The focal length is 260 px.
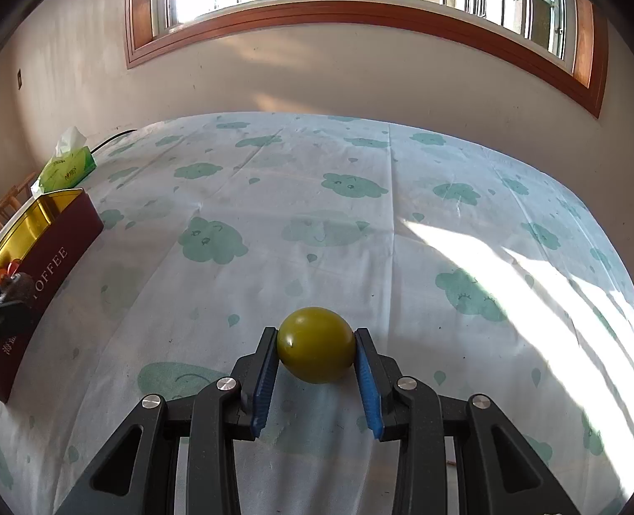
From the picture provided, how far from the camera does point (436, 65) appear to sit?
1.414ft

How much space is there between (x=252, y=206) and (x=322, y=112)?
52.2cm

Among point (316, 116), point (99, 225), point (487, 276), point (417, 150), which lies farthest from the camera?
point (316, 116)

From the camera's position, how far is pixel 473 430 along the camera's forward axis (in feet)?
0.164

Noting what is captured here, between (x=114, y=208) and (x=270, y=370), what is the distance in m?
0.284

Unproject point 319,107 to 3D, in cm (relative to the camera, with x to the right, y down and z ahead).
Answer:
(0.6, -39.9, 59.9)

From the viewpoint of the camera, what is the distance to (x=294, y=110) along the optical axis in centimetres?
62.0

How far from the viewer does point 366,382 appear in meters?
0.086

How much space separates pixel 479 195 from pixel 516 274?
12.6 cm

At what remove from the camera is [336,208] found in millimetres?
218

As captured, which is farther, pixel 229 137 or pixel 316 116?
pixel 316 116

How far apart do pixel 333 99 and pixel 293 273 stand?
23.13 inches

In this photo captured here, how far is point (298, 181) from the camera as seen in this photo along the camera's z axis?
0.249m

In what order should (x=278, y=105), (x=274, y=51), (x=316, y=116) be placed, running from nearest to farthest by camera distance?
(x=316, y=116) < (x=274, y=51) < (x=278, y=105)

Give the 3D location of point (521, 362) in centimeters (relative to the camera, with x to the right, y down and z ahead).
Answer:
(13.3, 6.6, 11.5)

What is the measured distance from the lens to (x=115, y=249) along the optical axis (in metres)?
0.183

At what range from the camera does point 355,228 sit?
7.80 inches

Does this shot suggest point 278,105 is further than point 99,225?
Yes

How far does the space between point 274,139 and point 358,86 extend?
0.362 metres

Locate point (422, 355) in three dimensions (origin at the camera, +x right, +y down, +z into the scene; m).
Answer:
(0.059, 0.054, 0.127)

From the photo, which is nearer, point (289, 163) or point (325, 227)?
point (325, 227)

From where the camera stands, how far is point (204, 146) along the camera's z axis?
335 mm

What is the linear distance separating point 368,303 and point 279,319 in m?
0.054
